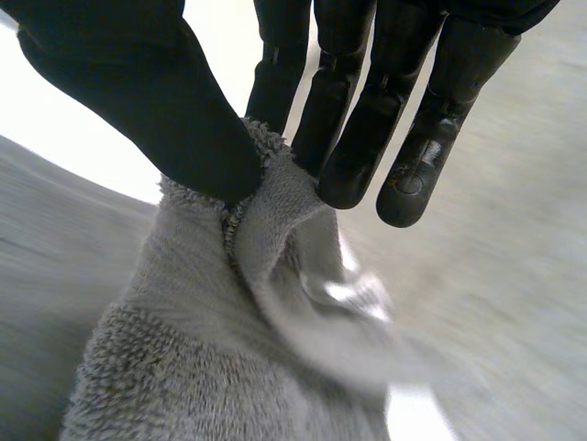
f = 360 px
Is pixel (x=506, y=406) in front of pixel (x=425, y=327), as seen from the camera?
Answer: Yes.
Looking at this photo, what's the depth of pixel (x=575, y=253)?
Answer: ~528 millimetres.
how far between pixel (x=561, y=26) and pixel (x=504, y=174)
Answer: ~266 millimetres.
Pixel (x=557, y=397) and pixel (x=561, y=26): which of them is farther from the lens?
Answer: Pixel (x=561, y=26).
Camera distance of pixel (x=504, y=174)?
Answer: ~603 millimetres.
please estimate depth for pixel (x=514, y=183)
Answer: ~592 millimetres.
